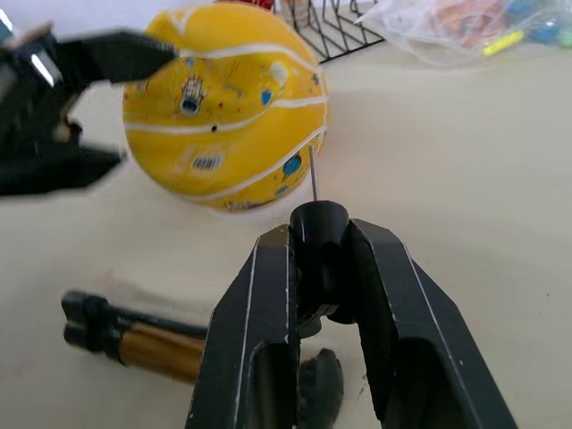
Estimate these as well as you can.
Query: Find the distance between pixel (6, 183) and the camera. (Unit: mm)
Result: I'd estimate 159mm.
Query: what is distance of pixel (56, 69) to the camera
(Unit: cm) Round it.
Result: It's roughly 19cm from the lens.
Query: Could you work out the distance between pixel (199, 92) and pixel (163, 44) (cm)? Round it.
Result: Roughly 9cm in a straight line.
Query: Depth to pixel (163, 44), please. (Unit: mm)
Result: Roughly 188mm from the viewpoint.
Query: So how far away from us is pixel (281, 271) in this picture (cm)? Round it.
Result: I'd say 7cm.
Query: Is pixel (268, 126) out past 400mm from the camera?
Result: No.
